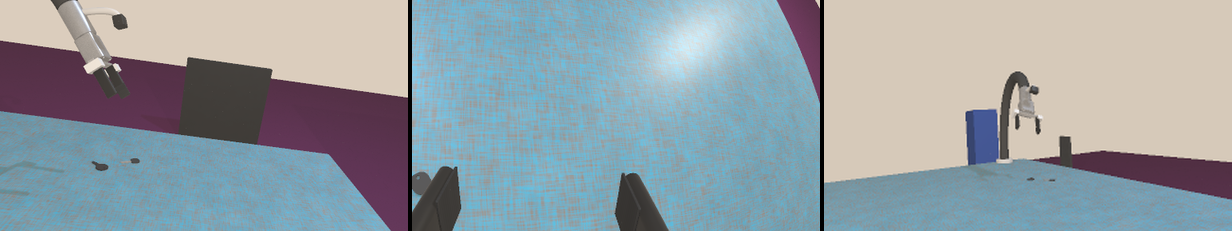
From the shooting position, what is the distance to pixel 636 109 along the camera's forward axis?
41.7 cm

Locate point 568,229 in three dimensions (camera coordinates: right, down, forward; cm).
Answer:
(-4.8, 12.3, 31.3)

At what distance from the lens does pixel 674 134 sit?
0.436 meters

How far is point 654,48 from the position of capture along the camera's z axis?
1.578 ft

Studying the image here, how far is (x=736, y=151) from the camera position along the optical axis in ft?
1.629

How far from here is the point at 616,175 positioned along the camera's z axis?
0.366m

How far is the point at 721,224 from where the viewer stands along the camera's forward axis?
42.8cm

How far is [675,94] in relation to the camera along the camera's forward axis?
467 mm

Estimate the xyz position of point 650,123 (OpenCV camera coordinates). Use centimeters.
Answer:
(4.7, 1.1, 42.0)

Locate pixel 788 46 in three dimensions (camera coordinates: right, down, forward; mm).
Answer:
(511, -195, 795)

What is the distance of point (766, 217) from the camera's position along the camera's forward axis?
0.489 meters

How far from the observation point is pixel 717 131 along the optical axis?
488 millimetres
